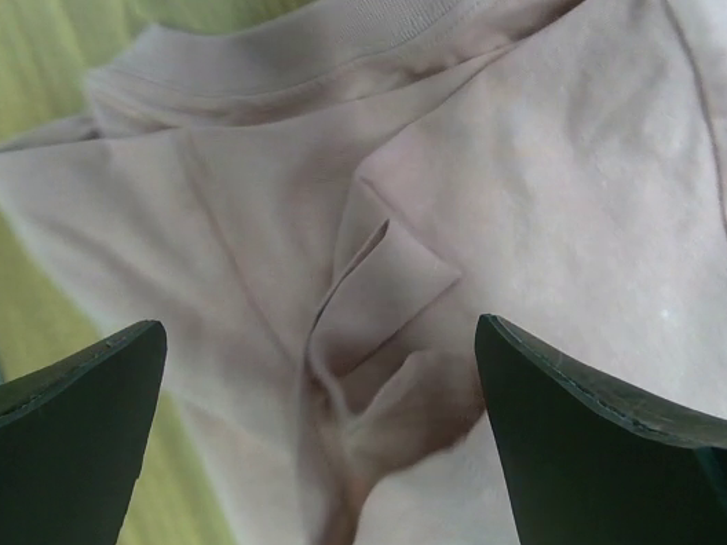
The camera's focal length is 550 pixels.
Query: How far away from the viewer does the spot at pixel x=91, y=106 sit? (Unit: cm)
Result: 19.8cm
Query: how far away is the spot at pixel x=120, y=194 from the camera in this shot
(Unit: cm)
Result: 19.8cm
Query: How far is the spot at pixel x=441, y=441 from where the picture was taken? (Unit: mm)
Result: 196mm
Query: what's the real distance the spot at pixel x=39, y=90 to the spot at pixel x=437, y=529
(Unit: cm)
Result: 22.4cm
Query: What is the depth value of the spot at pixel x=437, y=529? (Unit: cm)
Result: 20.0cm
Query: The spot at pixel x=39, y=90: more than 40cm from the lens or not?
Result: no
